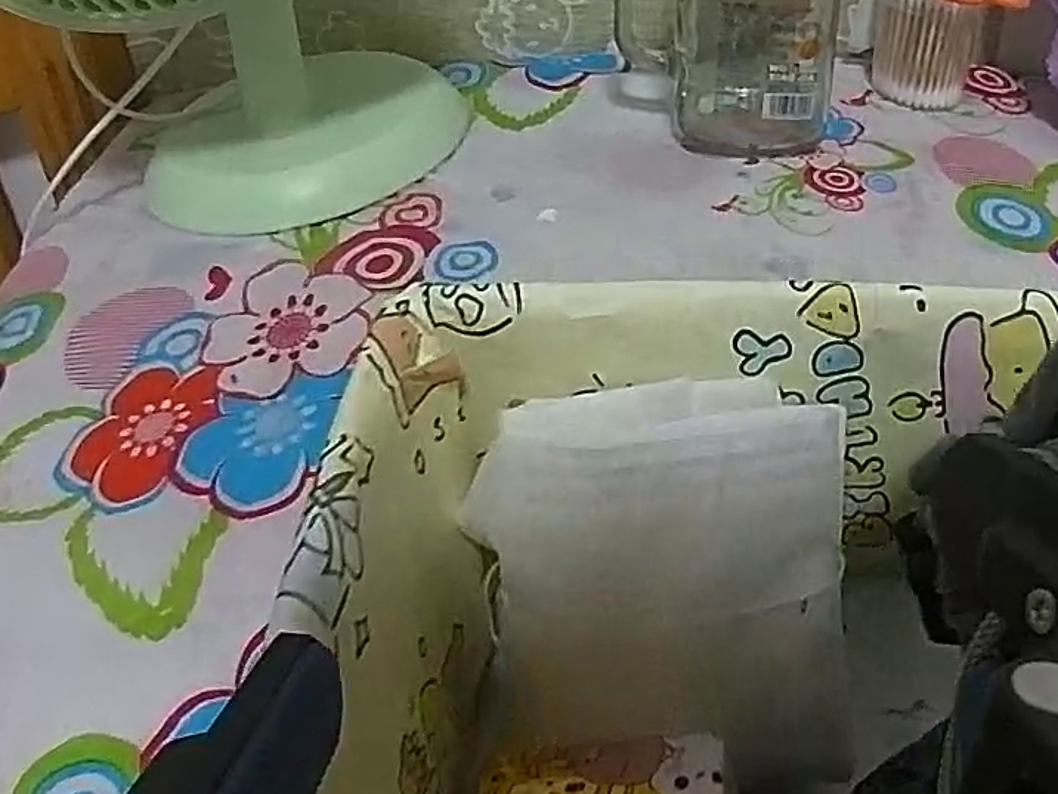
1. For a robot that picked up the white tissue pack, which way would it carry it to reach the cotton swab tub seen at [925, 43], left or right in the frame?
right
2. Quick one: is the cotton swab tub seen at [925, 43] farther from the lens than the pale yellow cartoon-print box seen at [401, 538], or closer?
farther
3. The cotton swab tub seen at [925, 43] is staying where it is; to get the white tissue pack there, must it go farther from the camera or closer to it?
farther
